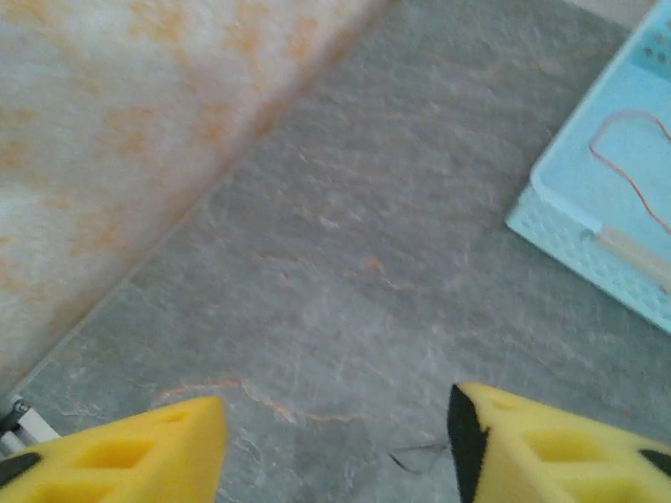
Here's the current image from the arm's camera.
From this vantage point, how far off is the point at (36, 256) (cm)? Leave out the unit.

32.2

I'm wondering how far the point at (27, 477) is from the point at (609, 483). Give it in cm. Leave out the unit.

8.3

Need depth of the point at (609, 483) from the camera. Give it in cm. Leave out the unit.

5.6

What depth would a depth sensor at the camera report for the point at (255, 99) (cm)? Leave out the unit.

44.0

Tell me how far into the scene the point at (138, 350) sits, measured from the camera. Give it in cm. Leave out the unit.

35.5

